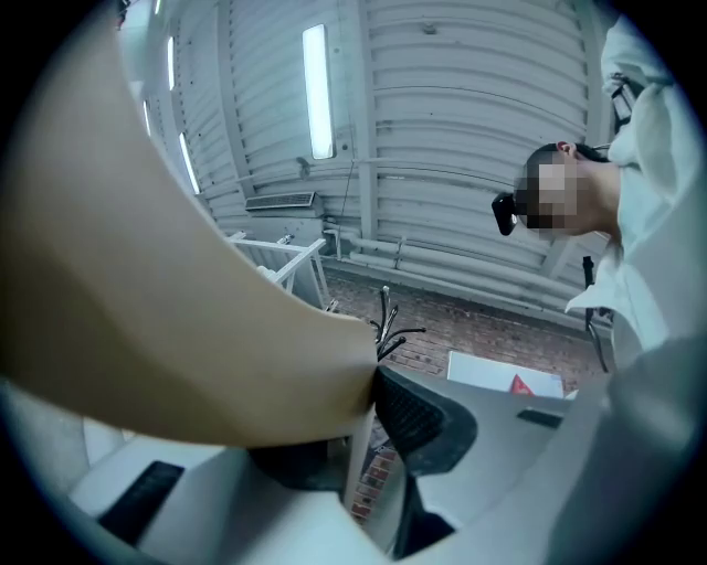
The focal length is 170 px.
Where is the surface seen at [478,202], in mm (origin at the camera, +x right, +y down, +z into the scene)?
(1106, -736, 1205)

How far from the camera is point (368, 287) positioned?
169.7 cm

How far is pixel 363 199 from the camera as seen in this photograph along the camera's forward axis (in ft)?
4.812

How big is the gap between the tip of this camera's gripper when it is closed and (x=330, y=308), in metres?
1.294

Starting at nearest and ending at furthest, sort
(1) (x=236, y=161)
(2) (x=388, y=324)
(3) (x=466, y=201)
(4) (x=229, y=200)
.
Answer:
(2) (x=388, y=324) → (3) (x=466, y=201) → (1) (x=236, y=161) → (4) (x=229, y=200)

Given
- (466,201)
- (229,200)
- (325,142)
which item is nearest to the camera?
(325,142)

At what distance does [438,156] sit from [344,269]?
58.56 inches

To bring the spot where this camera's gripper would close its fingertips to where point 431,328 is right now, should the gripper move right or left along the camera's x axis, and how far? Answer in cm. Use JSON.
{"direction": "right", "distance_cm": 61.7}

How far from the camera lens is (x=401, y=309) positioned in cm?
145.1

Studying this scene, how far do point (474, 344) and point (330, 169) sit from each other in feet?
7.056

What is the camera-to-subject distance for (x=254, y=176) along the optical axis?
1746 mm

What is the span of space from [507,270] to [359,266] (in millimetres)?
1501

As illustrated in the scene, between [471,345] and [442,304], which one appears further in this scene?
[442,304]

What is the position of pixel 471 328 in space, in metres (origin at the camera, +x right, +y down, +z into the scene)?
(0.983, 0.372, 1.228)

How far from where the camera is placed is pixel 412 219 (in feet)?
5.228

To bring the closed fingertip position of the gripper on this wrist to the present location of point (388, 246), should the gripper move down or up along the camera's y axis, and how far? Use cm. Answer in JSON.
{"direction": "up", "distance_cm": 39.3}

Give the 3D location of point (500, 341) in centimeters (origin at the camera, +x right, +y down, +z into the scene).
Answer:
(121.4, 47.6, 109.1)

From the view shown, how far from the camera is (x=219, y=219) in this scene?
295.7 cm

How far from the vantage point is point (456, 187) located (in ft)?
4.004

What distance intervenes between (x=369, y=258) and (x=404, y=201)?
0.677 m

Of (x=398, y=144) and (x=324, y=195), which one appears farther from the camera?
(x=324, y=195)

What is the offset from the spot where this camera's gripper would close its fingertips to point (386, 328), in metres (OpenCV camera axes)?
(0.130, 0.141, 0.611)

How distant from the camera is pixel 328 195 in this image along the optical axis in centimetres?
180.5

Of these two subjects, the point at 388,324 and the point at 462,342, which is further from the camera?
the point at 462,342

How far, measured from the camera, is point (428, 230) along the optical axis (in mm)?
1591

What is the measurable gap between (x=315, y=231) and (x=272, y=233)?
2.540 ft

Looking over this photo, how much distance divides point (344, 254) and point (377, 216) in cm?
61.0
